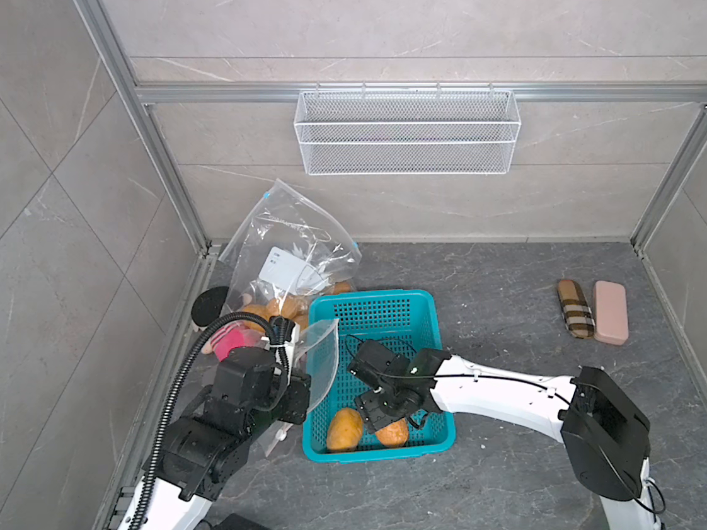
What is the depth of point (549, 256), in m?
1.21
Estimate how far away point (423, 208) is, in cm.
118.4
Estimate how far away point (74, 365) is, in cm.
79.8
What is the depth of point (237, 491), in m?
0.84
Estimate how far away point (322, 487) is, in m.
0.84
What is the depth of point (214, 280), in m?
1.16
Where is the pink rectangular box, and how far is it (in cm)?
(611, 327), 103.1 cm
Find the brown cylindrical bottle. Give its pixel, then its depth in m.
(578, 315), 1.048 m
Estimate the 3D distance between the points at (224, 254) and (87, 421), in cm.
45.4
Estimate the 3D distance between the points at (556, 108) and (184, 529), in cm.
98.3
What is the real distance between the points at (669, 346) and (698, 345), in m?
0.09
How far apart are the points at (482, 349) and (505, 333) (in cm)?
7.1
